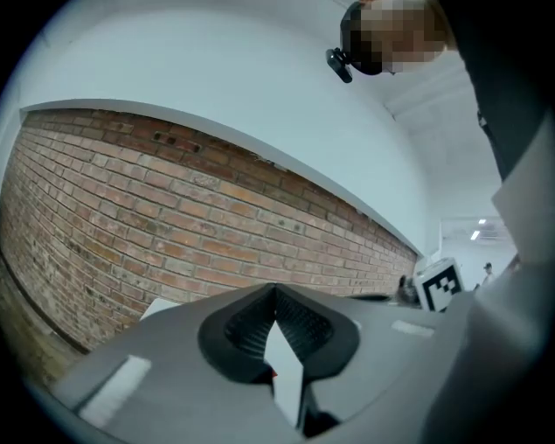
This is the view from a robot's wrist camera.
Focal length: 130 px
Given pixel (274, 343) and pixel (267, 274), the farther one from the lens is pixel (267, 274).
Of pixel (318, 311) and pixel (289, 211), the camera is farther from pixel (289, 211).
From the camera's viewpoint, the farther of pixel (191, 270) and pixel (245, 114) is pixel (191, 270).
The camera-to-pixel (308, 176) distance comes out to 55.1 centimetres.
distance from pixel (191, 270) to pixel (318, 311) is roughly 53.1 centimetres
